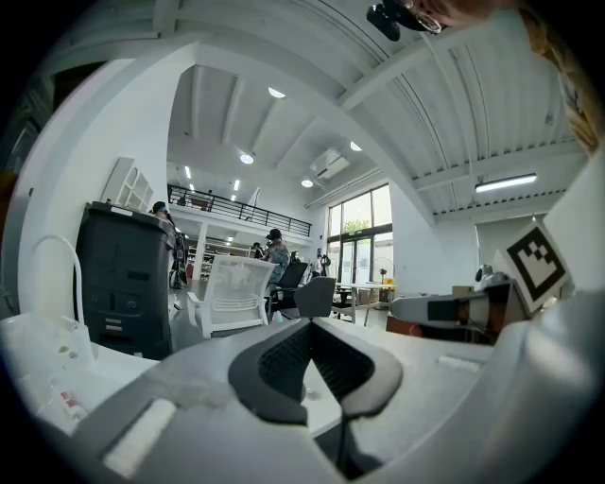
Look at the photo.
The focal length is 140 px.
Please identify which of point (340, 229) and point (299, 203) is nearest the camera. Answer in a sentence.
Comparing how far point (340, 229) and point (299, 203) are from the camera, the nearer is point (340, 229).

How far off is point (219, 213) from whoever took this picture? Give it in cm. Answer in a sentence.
From where the picture was taken, point (219, 213) is about 505 cm away.

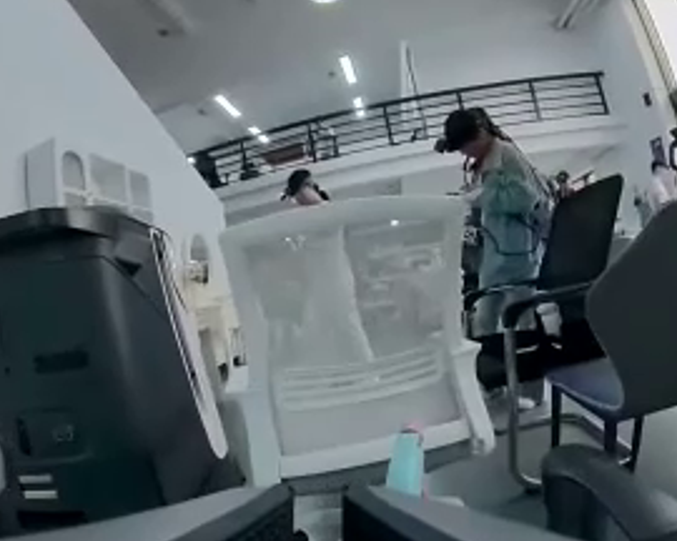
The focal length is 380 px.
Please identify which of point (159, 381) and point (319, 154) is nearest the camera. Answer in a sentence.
Comparing how far point (159, 381) and point (319, 154) are from the camera, the nearer is point (159, 381).

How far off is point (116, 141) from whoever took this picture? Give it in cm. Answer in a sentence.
From where the picture was taken, point (116, 141) is about 271 cm away.

